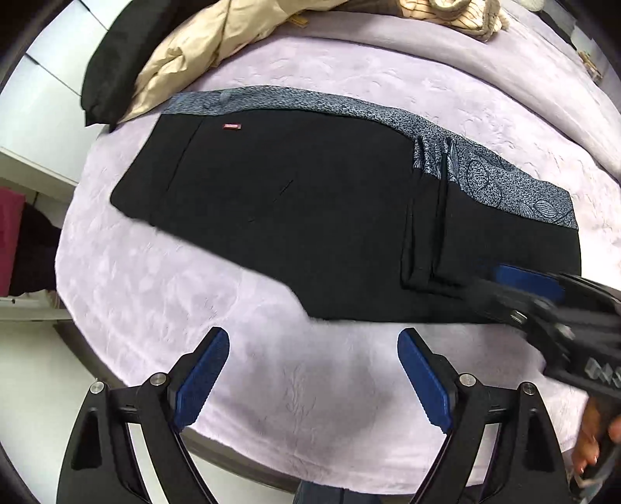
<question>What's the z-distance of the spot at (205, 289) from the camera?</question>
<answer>approximately 8.3in</answer>
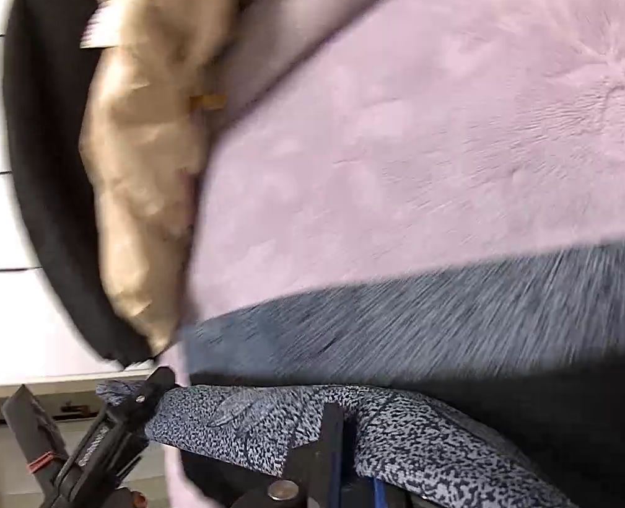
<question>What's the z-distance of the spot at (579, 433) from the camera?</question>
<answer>approximately 3.4in</answer>
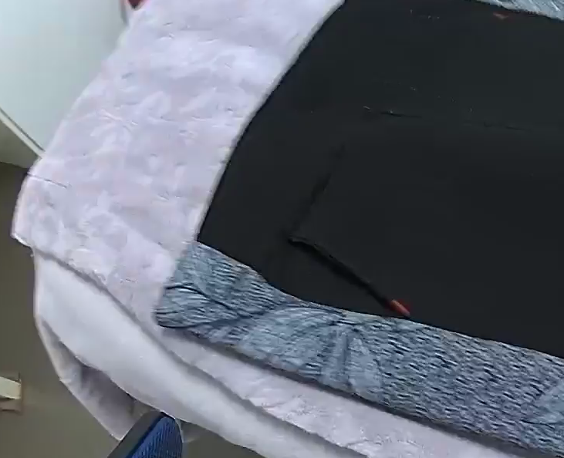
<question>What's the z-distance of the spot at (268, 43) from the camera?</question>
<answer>approximately 14.2in</answer>
